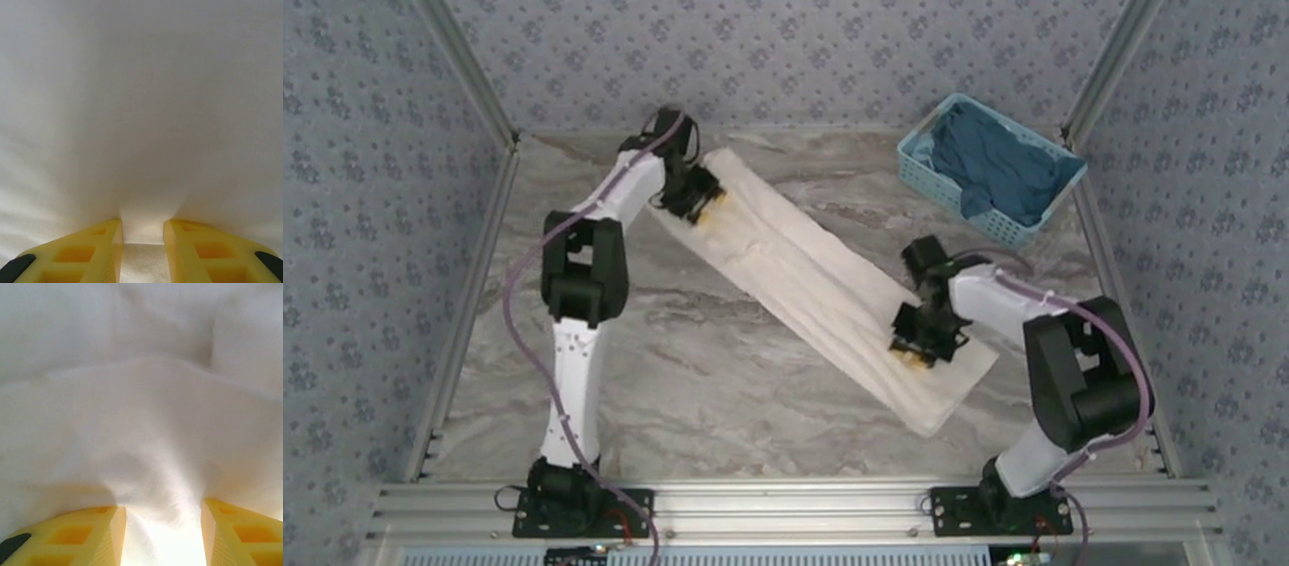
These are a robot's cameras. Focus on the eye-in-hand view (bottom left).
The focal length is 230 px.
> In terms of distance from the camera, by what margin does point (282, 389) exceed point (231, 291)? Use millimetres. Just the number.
29
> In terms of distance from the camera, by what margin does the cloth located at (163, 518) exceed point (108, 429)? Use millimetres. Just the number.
23
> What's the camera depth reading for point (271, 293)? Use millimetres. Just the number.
88
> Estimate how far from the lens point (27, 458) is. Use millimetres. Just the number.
79
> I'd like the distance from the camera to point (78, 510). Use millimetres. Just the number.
90
